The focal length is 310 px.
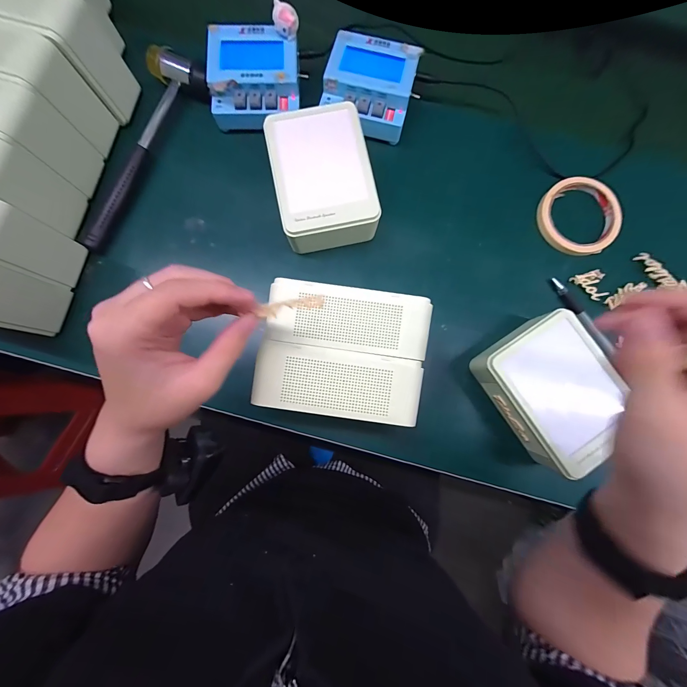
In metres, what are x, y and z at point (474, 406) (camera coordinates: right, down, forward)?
(0.154, 0.074, 0.360)

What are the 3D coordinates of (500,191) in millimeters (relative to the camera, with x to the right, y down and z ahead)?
(196, -189, 381)

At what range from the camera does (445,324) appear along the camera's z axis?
1.174 ft

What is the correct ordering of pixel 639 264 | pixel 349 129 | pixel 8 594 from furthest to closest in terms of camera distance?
pixel 639 264 → pixel 349 129 → pixel 8 594

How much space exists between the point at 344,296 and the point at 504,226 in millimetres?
247

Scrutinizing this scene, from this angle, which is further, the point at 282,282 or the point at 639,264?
the point at 639,264

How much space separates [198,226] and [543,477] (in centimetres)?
49.0

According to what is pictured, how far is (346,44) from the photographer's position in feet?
1.182

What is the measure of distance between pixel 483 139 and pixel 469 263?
0.553 feet

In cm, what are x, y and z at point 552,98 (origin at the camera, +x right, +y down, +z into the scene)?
(28.5, -33.4, 41.7)

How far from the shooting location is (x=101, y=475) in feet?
0.696

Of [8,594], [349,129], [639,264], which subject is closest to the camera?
[8,594]

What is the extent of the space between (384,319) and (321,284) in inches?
2.43

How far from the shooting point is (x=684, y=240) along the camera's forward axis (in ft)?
1.306

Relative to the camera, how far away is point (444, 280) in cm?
36.6

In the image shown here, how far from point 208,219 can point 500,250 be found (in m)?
0.356

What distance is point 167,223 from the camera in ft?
1.198

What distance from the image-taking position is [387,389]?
0.814 feet

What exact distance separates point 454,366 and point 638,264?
253 millimetres

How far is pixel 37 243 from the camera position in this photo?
33.8 cm

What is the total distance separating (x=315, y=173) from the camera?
0.328 metres

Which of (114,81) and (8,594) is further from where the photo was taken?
(114,81)

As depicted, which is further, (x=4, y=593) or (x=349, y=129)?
(x=349, y=129)
